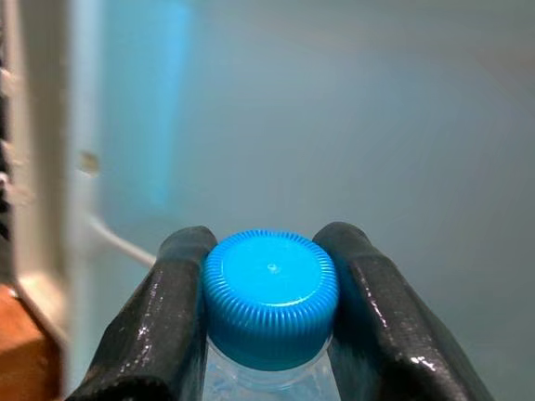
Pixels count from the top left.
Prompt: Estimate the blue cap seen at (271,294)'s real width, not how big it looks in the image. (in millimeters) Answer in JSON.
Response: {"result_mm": 26}

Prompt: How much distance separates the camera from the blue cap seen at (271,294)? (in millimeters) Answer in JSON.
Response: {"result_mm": 72}

